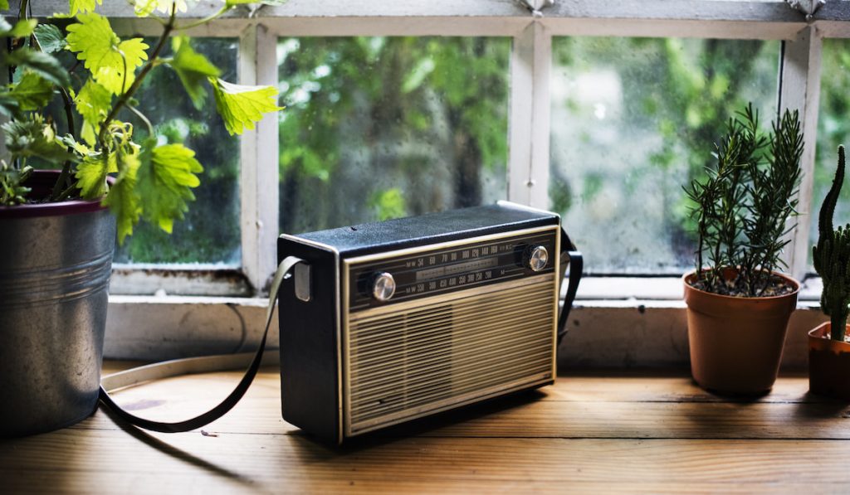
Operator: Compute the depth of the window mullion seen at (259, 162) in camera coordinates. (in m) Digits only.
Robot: 1.62
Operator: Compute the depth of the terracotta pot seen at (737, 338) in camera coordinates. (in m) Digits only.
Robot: 1.51
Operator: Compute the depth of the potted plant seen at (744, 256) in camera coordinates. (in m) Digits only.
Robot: 1.53
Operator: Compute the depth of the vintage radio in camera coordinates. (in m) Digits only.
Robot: 1.41
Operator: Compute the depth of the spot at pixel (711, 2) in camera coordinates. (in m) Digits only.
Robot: 1.59
